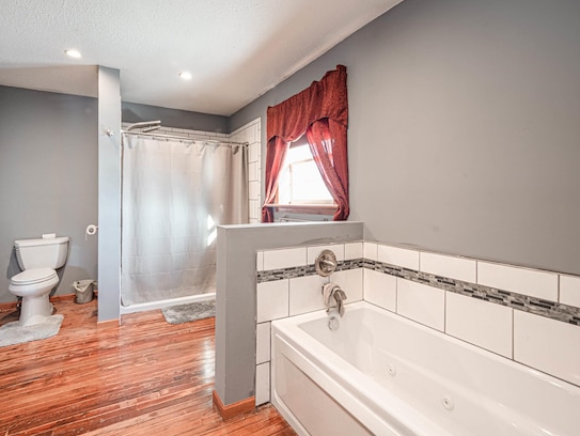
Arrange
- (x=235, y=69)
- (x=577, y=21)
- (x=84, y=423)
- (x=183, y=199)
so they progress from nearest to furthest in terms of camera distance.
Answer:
(x=577, y=21) < (x=84, y=423) < (x=235, y=69) < (x=183, y=199)

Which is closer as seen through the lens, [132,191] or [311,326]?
[311,326]

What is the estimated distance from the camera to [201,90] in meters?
3.12

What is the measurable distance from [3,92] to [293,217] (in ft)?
10.8

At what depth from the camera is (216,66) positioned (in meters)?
2.58

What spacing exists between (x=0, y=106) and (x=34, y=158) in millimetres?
588

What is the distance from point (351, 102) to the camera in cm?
210

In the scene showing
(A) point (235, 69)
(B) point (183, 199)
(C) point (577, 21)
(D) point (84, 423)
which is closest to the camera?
(C) point (577, 21)

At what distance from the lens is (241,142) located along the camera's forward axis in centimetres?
359

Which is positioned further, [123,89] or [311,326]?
[123,89]

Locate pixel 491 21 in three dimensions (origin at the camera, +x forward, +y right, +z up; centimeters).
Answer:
(138, 91, 89)

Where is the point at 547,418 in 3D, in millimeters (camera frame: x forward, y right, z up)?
(1162, 971, -761)

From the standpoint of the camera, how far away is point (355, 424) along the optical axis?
3.54ft

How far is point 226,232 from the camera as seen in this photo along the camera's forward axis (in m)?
1.49

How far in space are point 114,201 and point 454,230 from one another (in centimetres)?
271

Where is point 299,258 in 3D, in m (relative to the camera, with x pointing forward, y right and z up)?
(1.72, 0.05, -0.24)

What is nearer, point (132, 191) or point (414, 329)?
point (414, 329)

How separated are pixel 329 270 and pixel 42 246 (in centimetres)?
303

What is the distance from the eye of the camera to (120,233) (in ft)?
8.78

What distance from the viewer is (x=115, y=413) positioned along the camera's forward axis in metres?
1.51

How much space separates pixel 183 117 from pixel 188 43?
1.76m

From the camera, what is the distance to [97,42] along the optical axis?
2.13 meters

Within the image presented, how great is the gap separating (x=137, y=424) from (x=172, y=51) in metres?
2.58
